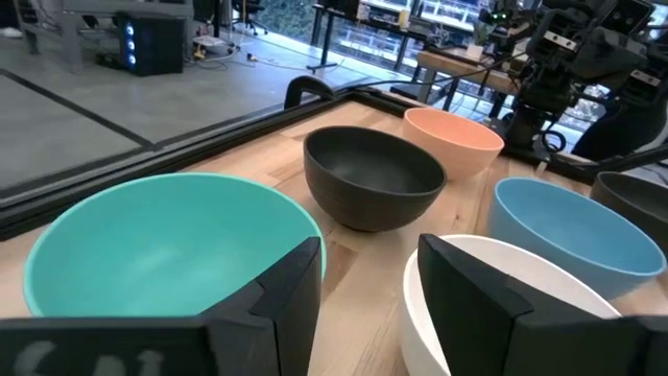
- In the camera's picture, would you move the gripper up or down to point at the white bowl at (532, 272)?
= down
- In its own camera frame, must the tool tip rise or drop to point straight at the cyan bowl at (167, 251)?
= down
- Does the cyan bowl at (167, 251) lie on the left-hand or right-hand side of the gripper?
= left
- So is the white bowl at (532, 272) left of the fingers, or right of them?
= right
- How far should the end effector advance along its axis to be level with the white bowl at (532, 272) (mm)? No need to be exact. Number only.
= 121
